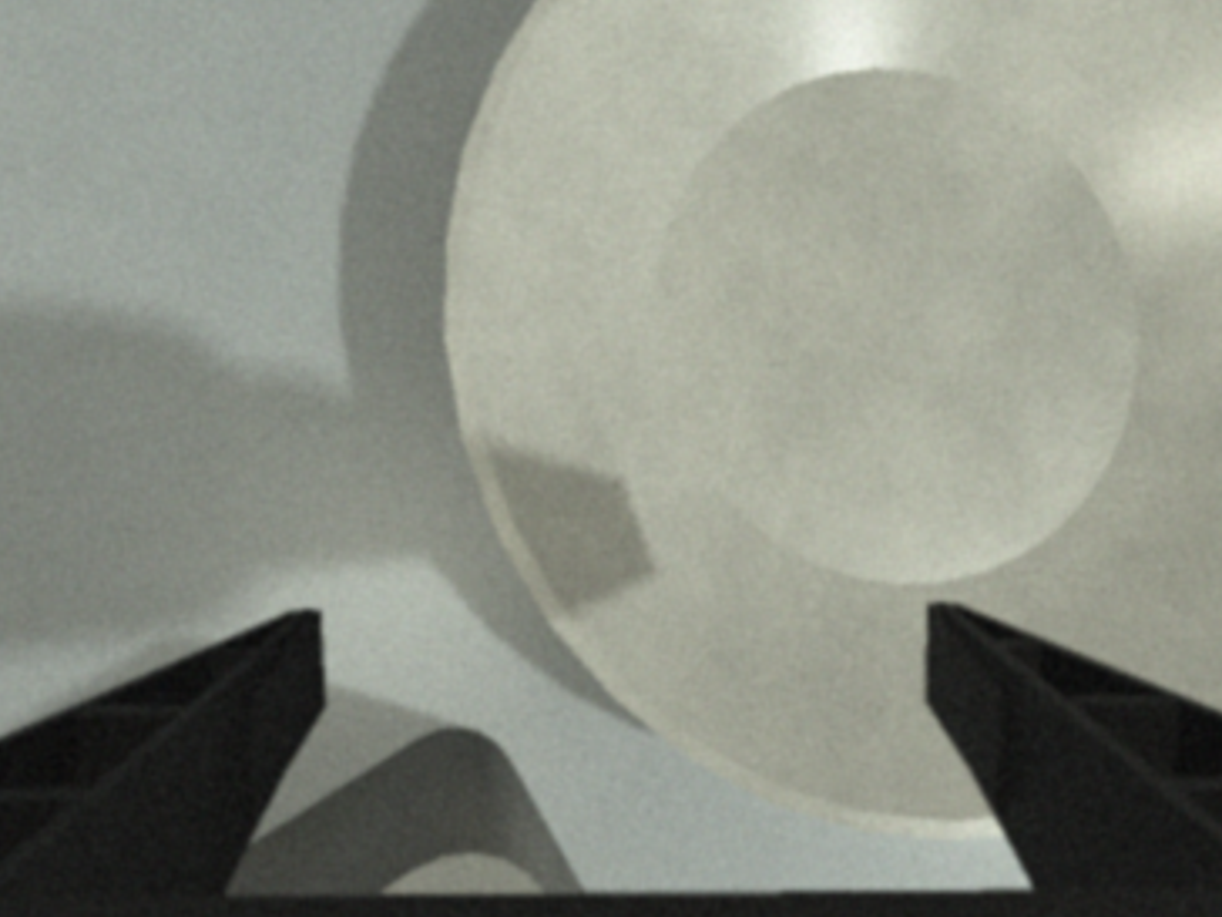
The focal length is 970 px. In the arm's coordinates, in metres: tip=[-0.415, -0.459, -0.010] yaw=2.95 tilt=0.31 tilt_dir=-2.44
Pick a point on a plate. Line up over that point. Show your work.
Plate: pixel (911, 307)
Spot straight below the gripper: (592, 623)
Error right in the picture ~ 0.068 m
Error up in the picture ~ 0.055 m
Picture right, in the arm's axes = (cos(yaw), sin(yaw)) = (cos(2.95), sin(2.95)) = (-0.982, 0.190)
Picture up, in the arm's axes = (-sin(yaw), cos(yaw)) = (-0.190, -0.982)
Move = error right * picture right + error up * picture up = 0.068 * (-0.982, 0.190) + 0.055 * (-0.190, -0.982) = (-0.077, -0.041) m
New position = tip + move = (-0.415, -0.459) + (-0.077, -0.041) = (-0.492, -0.500) m
Length of the move = sqrt((-0.077)**2 + (-0.041)**2) = 0.087 m
Lined up already (within 0.02 m)? 0.087 >= 0.02, so no
